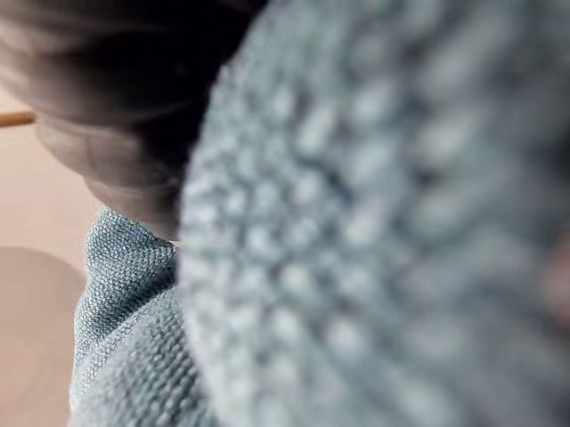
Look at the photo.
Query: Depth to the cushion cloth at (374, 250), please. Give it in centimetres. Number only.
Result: 3
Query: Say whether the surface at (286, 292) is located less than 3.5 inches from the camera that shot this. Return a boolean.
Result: True
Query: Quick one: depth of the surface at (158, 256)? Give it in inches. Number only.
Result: 3
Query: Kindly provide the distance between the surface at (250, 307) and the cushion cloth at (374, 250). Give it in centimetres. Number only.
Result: 2
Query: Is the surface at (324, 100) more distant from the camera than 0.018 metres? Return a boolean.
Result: True
